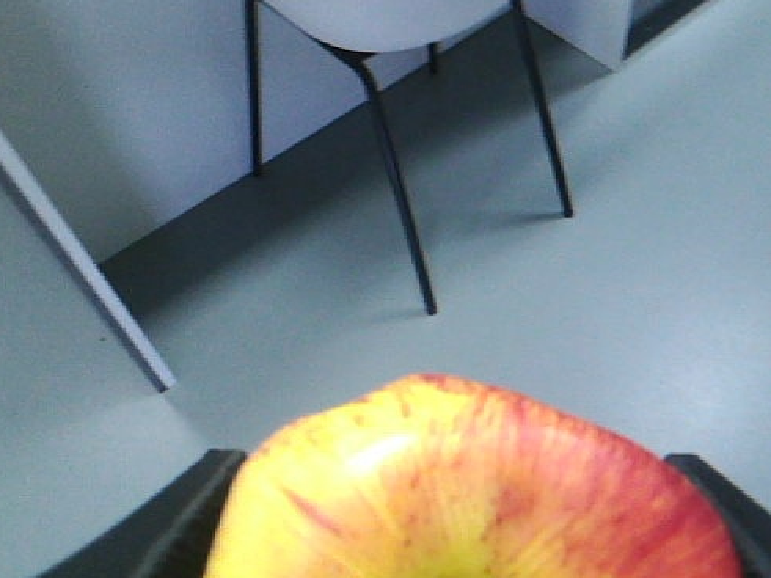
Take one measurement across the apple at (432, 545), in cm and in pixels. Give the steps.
Physical span ~ 6.2 cm
Opposite edges: (214, 545), (730, 545)
Span in the image = 730 - 214 = 516 px
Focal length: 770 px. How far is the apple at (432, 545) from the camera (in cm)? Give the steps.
Distance = focal length * physical span / span in the image = 770 * 6.2 / 516 = 9.3 cm
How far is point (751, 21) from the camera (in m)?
1.86
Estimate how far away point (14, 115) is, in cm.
118.1
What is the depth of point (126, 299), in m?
1.45
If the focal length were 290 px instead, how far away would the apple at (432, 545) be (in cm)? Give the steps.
Distance = focal length * physical span / span in the image = 290 * 6.2 / 516 = 3.5 cm
